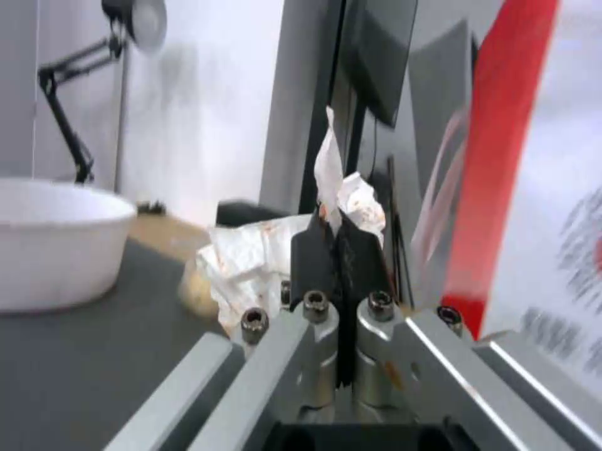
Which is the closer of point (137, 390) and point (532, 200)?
point (532, 200)

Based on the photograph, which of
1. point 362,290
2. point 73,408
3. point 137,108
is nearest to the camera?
point 362,290

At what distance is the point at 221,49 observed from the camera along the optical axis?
0.86 meters

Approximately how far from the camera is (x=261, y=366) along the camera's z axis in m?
0.07

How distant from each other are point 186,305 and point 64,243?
160mm

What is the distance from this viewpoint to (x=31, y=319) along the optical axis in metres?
0.36

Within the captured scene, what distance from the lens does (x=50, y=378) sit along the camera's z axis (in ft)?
0.97

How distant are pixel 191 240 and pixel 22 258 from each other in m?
0.43

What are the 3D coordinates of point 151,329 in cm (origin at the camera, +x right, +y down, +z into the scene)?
(-19.7, 10.2, 39.6)

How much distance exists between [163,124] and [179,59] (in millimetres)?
155

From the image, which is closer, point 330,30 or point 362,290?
point 362,290

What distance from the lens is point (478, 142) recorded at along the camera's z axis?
0.18 metres

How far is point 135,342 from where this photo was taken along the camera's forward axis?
0.37 meters

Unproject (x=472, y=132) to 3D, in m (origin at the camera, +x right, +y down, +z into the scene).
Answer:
(0.107, -0.044, 0.192)

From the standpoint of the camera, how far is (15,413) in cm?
25.8

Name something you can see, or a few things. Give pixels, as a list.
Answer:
- tissue (251, 263)

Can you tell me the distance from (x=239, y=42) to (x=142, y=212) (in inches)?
18.17

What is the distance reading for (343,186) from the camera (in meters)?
0.14
